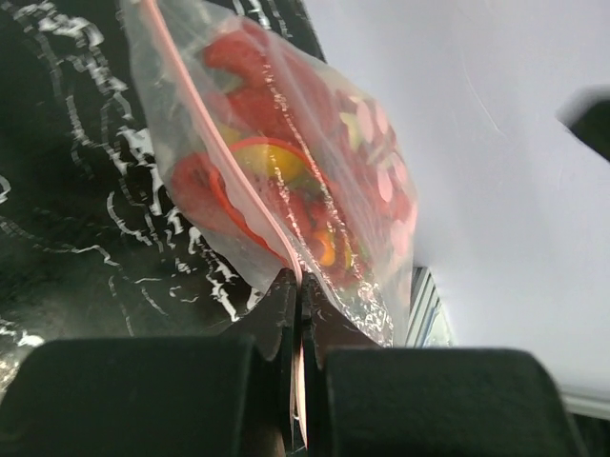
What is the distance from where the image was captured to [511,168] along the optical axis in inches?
18.21

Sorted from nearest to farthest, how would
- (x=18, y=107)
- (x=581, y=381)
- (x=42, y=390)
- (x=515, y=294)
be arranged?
(x=42, y=390) < (x=18, y=107) < (x=515, y=294) < (x=581, y=381)

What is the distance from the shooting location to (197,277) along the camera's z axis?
269 millimetres

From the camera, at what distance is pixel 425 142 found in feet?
1.60

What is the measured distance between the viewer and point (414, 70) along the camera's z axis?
1.449ft

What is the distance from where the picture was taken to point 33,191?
0.631 feet

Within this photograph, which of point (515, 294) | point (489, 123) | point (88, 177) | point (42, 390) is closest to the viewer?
point (42, 390)

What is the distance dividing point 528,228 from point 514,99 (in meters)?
0.18

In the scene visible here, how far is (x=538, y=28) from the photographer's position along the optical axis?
36.7cm

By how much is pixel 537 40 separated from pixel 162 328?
1.438 feet

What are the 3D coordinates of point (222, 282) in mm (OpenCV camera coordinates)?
(-65, 39, 287)

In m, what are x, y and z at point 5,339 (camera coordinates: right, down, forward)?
(-0.147, 0.052, 0.179)

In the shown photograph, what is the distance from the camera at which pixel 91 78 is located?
21.8cm

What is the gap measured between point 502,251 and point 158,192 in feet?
1.63

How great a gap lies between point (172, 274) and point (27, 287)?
0.275 feet

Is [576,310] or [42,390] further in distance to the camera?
[576,310]

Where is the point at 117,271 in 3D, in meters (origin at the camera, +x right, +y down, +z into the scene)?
(-0.115, 0.024, 0.224)

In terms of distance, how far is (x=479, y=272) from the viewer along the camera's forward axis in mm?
592

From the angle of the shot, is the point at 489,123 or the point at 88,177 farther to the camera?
the point at 489,123

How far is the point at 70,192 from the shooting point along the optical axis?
20.6cm

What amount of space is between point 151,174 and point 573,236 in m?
0.51

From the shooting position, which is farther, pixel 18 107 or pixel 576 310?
pixel 576 310

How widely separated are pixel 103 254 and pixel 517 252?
1.746ft
